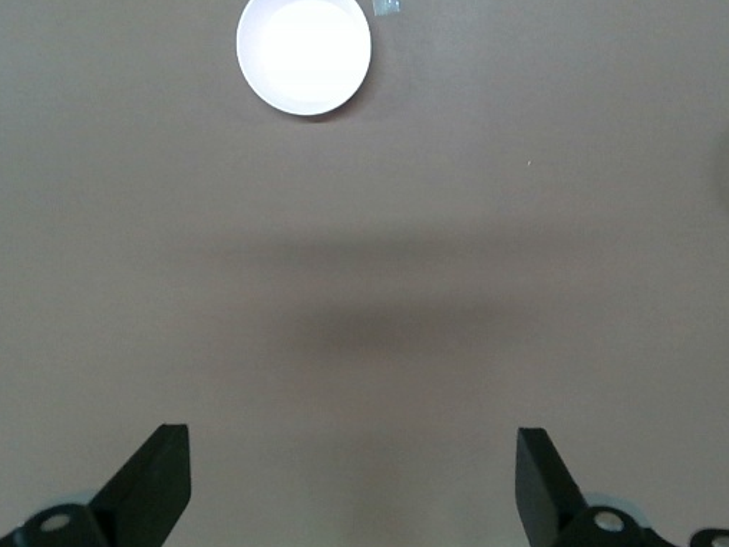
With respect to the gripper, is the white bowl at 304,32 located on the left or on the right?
left
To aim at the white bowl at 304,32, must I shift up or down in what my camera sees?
up
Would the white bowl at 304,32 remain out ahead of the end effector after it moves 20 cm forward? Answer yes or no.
Yes
